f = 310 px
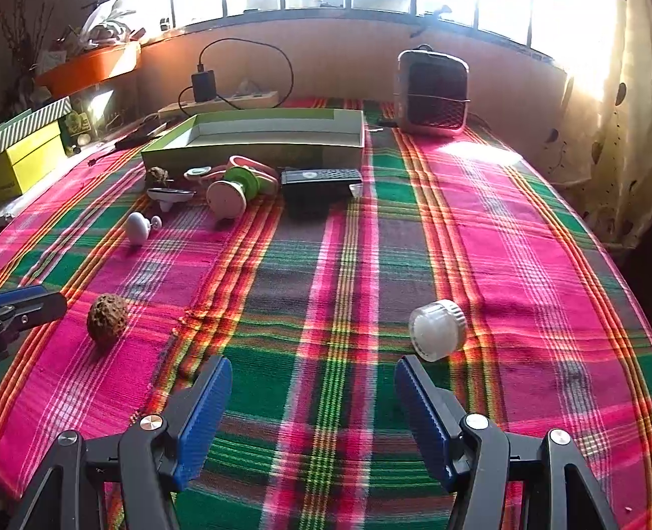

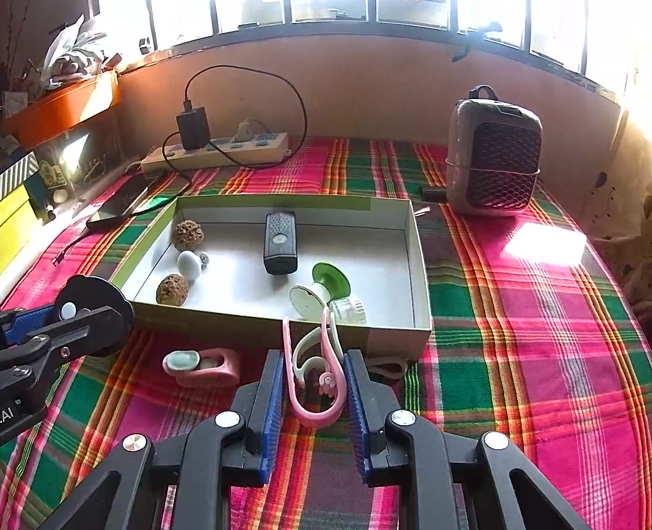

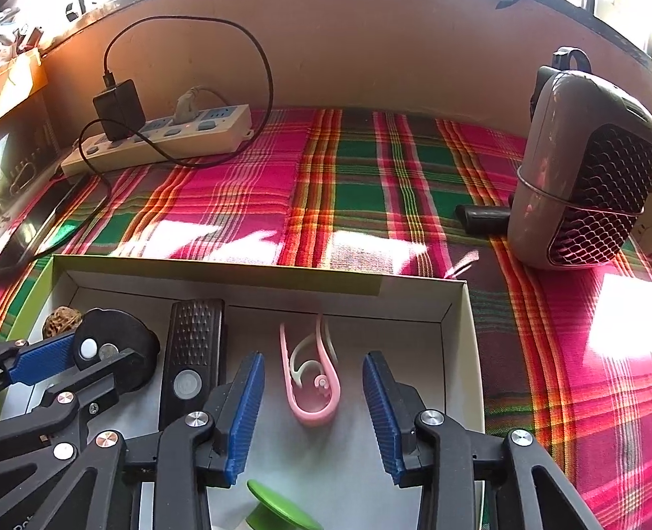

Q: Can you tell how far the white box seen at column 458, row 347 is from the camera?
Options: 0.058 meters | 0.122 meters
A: 0.122 meters
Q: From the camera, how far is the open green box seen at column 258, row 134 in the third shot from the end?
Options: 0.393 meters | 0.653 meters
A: 0.393 meters
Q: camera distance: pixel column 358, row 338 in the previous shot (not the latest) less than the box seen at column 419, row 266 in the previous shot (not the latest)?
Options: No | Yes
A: Yes
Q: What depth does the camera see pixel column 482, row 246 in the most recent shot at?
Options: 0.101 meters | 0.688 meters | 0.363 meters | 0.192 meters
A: 0.192 meters
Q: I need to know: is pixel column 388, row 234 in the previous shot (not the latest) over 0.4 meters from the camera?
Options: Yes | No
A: No
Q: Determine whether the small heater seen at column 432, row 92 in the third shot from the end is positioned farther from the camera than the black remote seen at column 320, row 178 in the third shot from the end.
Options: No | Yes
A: Yes
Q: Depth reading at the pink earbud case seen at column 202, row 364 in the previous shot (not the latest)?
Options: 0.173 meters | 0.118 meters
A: 0.173 meters
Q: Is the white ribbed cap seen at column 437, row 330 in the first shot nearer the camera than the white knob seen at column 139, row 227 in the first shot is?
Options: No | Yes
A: Yes
